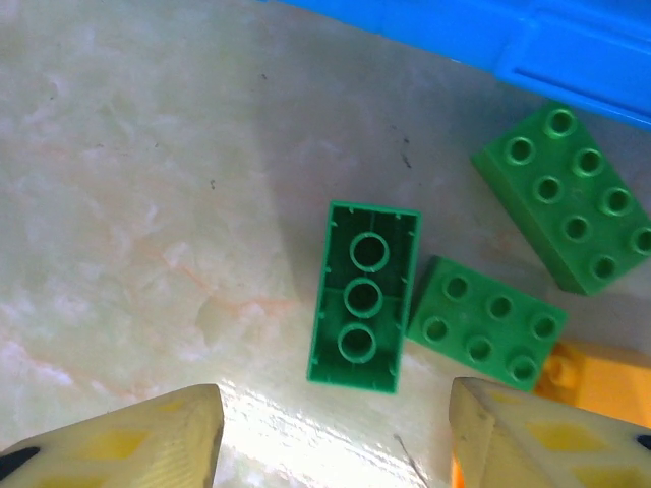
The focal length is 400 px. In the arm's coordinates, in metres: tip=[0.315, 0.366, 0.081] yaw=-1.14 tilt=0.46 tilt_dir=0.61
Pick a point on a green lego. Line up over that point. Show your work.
Green lego: pixel (469, 317)
Going straight down, the gripper lands at: (347, 351)
Gap right in the image ≈ 0.043 m
Gap up in the image ≈ 0.011 m
Image right, in the arm's axes = (cos(yaw), sin(yaw)) = (cos(-1.14), sin(-1.14)) = (0.418, -0.909)
Image up, in the arm's axes = (-sin(yaw), cos(yaw)) = (0.909, 0.418)
Move = gap right × image right + gap up × image up = 0.043 × (0.418, -0.909) + 0.011 × (0.909, 0.418) = (0.028, -0.034) m
Goal = tip + move = (0.315, 0.366) + (0.028, -0.034) = (0.343, 0.332) m
Distance to move = √(0.028² + (-0.034)²) = 0.044 m
Lined up before moving (within 0.02 m)? 0.044 ≥ 0.02, so no
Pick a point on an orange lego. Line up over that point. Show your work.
Orange lego: pixel (604, 380)
Going straight down, the gripper lands at: (347, 351)
Gap right in the image ≈ 0.081 m
Gap up in the image ≈ -0.008 m
Image right, in the arm's axes = (cos(yaw), sin(yaw)) = (cos(-1.14), sin(-1.14)) = (0.418, -0.909)
Image up, in the arm's axes = (-sin(yaw), cos(yaw)) = (0.909, 0.418)
Move = gap right × image right + gap up × image up = 0.081 × (0.418, -0.909) + (-0.008) × (0.909, 0.418) = (0.027, -0.077) m
Goal = tip + move = (0.315, 0.366) + (0.027, -0.077) = (0.342, 0.289) m
Distance to move = √(0.027² + (-0.077)²) = 0.082 m
Lined up before moving (within 0.02 m)? 0.082 ≥ 0.02, so no
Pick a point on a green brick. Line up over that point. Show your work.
Green brick: pixel (556, 185)
Going straight down, the gripper lands at: (347, 351)
Gap right in the image ≈ 0.072 m
Gap up in the image ≈ 0.055 m
Image right, in the arm's axes = (cos(yaw), sin(yaw)) = (cos(-1.14), sin(-1.14)) = (0.418, -0.909)
Image up, in the arm's axes = (-sin(yaw), cos(yaw)) = (0.909, 0.418)
Move = gap right × image right + gap up × image up = 0.072 × (0.418, -0.909) + 0.055 × (0.909, 0.418) = (0.080, -0.042) m
Goal = tip + move = (0.315, 0.366) + (0.080, -0.042) = (0.395, 0.324) m
Distance to move = √(0.080² + (-0.042)²) = 0.090 m
Lined up before moving (within 0.02 m)? 0.090 ≥ 0.02, so no
